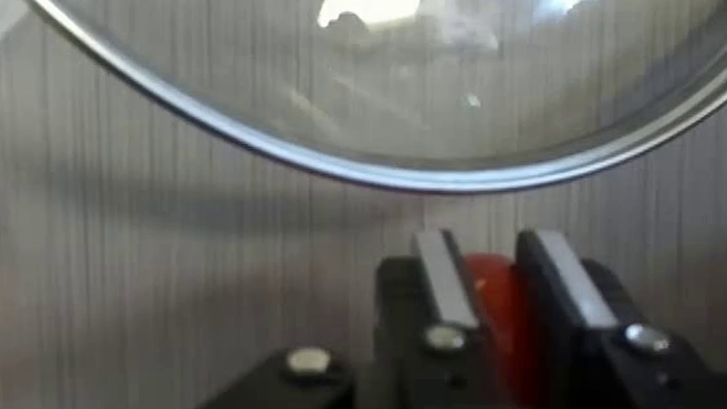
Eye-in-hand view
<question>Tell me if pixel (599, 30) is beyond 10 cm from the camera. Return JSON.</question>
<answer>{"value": true}</answer>
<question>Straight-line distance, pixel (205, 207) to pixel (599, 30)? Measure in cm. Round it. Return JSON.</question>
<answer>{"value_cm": 11}</answer>
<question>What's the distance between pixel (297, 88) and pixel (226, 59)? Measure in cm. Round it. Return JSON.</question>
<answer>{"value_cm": 2}</answer>
